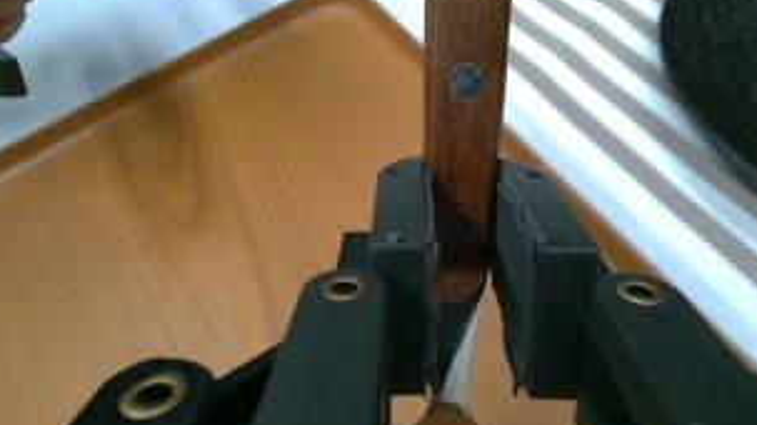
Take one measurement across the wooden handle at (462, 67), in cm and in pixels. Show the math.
Real span ≈ 1.2 cm
Edge pixels: (426, 67), (506, 69)
Span in the image = √((506 - 426)² + (69 - 67)²) = 80 px
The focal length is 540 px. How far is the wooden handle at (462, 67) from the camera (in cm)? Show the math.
Distance = focal length × real span / span in the image = 540 × 1.2 / 80 = 8.1 cm
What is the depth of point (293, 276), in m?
0.232
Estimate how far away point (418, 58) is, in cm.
28.9
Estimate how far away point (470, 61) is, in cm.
8.3
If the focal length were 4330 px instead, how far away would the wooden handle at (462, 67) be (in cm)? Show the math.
Distance = focal length × real span / span in the image = 4330 × 1.2 / 80 = 65.0 cm
